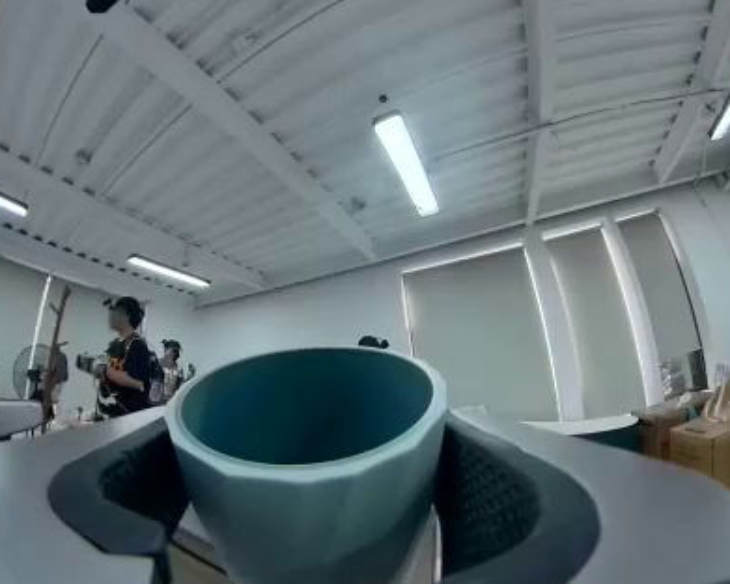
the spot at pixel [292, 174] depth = 88.3 inches.
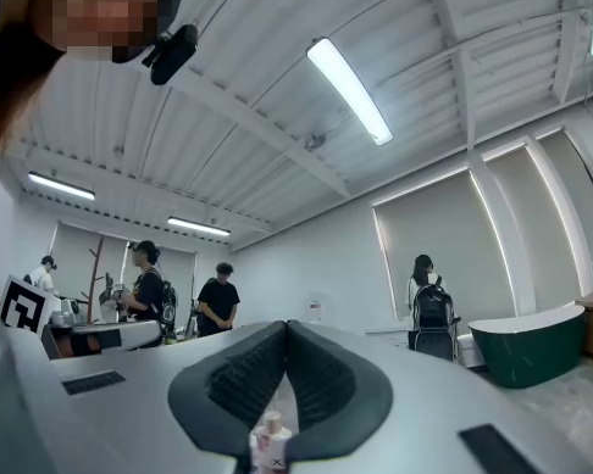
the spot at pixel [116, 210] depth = 120.3 inches.
